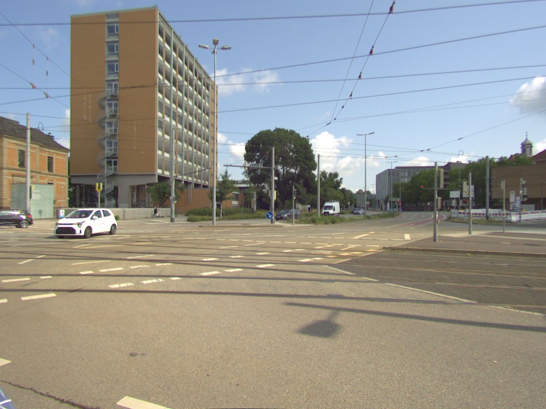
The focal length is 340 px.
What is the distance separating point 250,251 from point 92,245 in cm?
696

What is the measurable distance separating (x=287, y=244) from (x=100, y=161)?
5873 centimetres

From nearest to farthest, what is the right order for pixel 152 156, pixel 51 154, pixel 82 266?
pixel 82 266 → pixel 51 154 → pixel 152 156

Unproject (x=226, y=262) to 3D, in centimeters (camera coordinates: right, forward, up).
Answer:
(-134, 965, -160)

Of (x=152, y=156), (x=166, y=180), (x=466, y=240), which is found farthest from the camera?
(x=166, y=180)

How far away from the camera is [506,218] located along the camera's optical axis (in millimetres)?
36320

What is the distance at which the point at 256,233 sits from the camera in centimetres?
2034

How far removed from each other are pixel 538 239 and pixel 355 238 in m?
9.32

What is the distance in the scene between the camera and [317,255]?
37.5 feet

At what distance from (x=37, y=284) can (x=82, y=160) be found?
6524 centimetres

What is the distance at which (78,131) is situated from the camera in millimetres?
62900

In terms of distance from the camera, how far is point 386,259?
1050 centimetres

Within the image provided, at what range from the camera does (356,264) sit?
31.3 feet

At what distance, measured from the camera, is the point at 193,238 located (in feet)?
56.4

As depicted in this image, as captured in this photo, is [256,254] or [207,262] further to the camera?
[256,254]

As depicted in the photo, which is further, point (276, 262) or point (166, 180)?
point (166, 180)

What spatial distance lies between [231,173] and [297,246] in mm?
33245

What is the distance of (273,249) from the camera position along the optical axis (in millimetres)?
12794

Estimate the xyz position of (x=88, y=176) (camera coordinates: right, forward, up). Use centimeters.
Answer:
(-3545, 6292, 522)

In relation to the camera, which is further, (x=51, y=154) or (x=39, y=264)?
(x=51, y=154)

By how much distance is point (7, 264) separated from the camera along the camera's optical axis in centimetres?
890

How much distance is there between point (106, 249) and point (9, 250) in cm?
352

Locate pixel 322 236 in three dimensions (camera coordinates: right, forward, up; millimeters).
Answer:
(2652, 18816, -1684)
